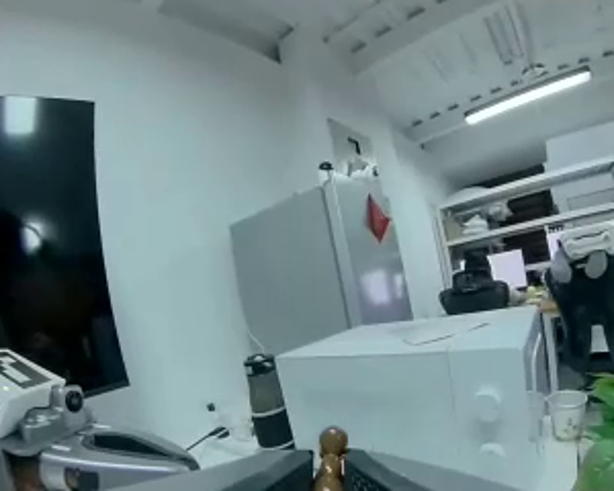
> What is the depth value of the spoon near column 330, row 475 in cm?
8.9cm.
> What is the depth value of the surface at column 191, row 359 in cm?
110.8cm.
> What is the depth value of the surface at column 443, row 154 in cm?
392.6cm.
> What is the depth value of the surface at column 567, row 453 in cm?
34.5cm.
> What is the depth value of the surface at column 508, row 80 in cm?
276.4cm.
